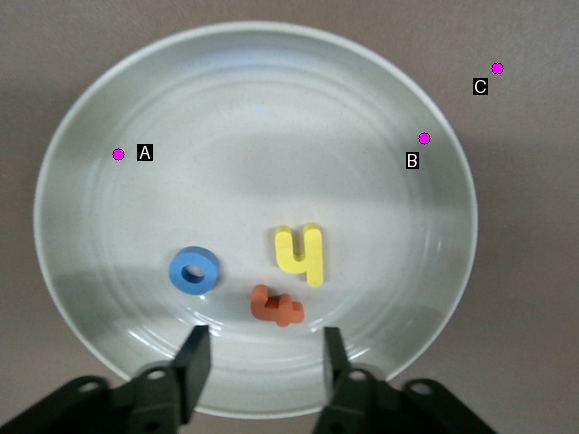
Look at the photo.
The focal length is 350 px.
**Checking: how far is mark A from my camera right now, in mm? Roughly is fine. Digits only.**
156

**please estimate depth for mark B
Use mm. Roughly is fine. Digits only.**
151

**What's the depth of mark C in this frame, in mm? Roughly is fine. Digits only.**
157

